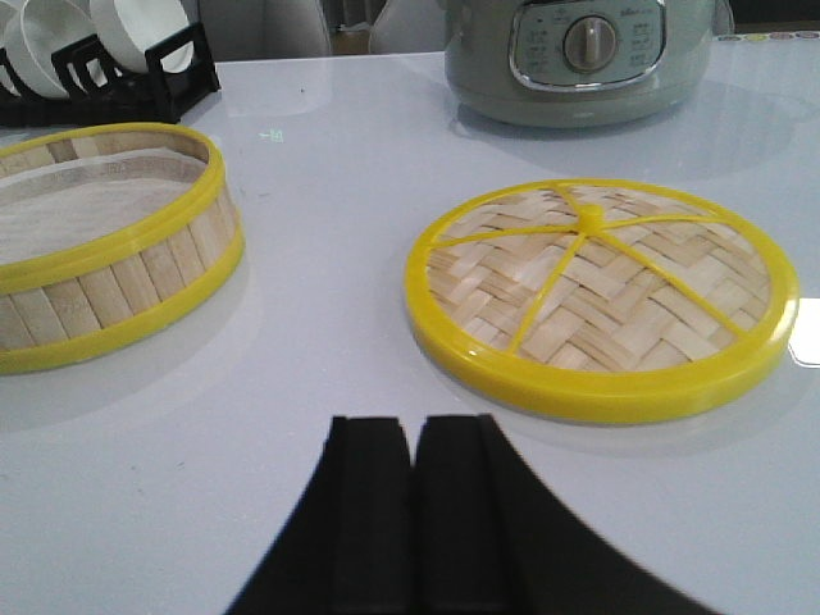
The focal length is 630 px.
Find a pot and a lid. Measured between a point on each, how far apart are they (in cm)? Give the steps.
Pot: pixel (577, 58), depth ≈ 49.8 cm
Lid: pixel (601, 295), depth ≈ 32.5 cm
Gap across the image ≈ 18.8 cm
Depth gap = 49.8 − 32.5 = 17.3 cm
Total distance = √(gap across the image² + depth gap²) = √(18.8² + 17.3²) = 25.5 cm
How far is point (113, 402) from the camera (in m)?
0.344
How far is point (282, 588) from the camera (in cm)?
7.0
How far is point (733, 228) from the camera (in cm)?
38.2
